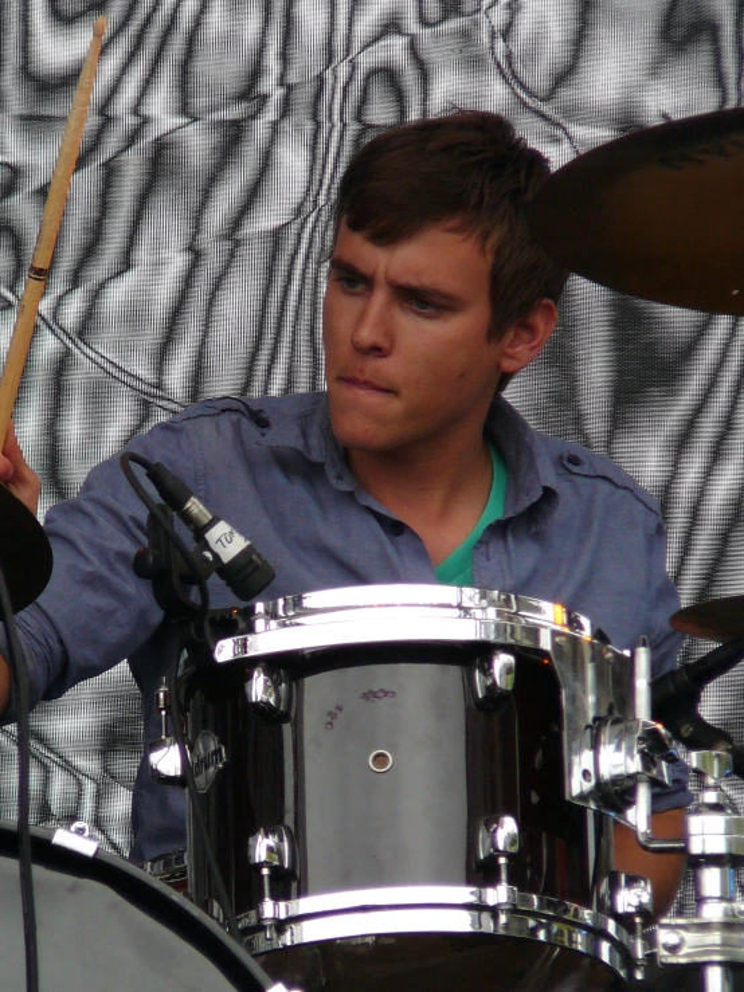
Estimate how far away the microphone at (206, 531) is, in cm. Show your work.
Edge pixels: (150, 467), (263, 591)
True span parallel to the image plane ≈ 11.7 cm
Span in the image = √((263 - 150)² + (591 - 467)²) = 168 px
Focal length ≈ 12920 px
Distance = focal length × true span / span in the image = 12920 × 11.7 / 168 = 899.8 cm
